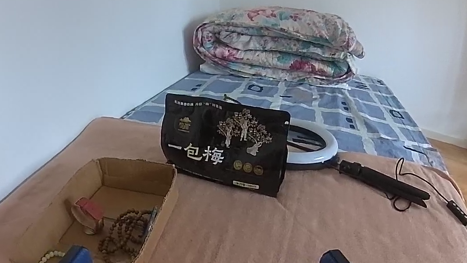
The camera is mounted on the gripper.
The span of the black snack bag from edge to edge is 144 mm.
The z-distance from the camera to the cardboard box is 493 mm.
